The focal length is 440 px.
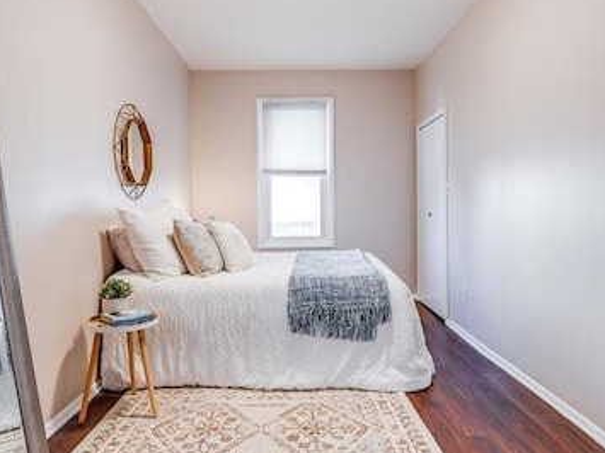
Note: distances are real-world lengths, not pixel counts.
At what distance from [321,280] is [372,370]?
1.91ft

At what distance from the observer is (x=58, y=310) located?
215 centimetres

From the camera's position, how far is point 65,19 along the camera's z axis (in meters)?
2.24

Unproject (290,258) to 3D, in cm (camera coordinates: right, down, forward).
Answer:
(-9, 24, 350)

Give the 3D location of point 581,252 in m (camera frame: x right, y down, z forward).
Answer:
(1.32, 0.12, 2.06)

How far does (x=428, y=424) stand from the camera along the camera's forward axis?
2117 millimetres

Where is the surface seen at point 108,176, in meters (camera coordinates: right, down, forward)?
(-1.20, -0.32, 2.76)

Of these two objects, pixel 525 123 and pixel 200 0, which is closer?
pixel 525 123

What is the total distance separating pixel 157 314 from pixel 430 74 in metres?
3.44

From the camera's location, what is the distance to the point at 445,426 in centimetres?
210

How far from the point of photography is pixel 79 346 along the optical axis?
7.78 ft

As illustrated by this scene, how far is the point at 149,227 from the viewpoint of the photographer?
108 inches

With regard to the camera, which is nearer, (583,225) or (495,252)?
(583,225)

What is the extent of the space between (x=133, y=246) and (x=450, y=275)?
8.54ft

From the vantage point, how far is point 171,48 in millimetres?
4096

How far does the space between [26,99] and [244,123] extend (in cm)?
307

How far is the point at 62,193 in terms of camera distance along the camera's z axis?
2220mm

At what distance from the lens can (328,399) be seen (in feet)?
7.85

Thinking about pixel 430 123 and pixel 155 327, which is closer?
pixel 155 327

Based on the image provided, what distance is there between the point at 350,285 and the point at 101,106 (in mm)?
1820

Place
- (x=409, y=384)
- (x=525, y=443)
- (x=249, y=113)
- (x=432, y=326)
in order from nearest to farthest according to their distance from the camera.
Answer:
(x=525, y=443), (x=409, y=384), (x=432, y=326), (x=249, y=113)

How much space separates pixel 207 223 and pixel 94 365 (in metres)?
1.24

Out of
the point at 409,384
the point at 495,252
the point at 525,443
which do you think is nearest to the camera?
the point at 525,443
